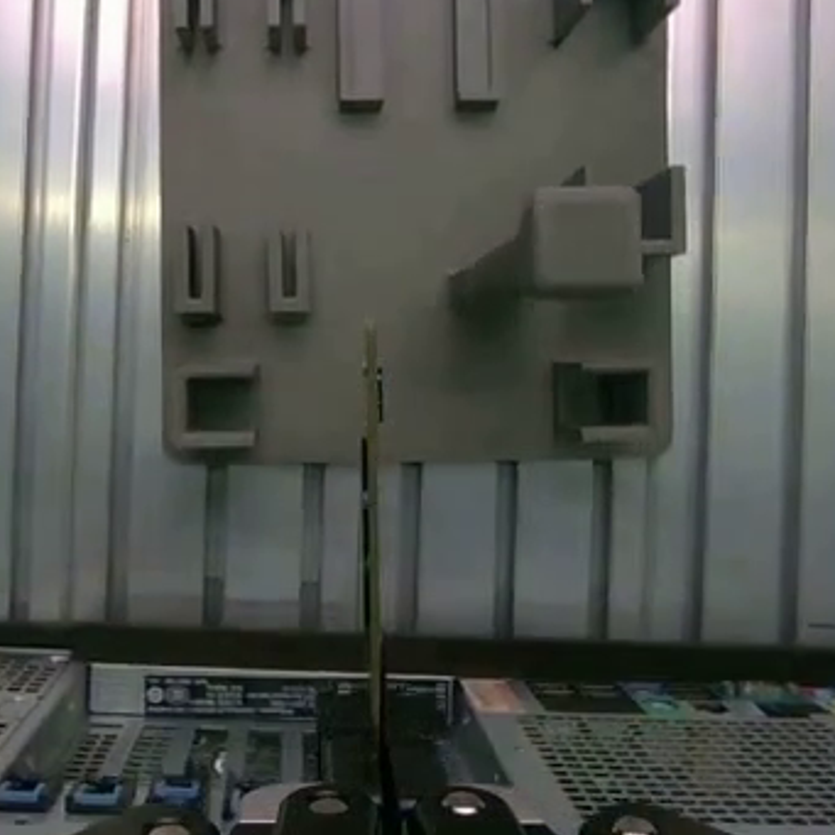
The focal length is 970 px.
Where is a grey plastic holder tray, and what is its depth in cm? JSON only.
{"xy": [412, 121], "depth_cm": 39.5}
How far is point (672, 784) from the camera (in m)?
0.281
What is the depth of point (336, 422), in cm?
39.2
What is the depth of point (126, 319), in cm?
40.1
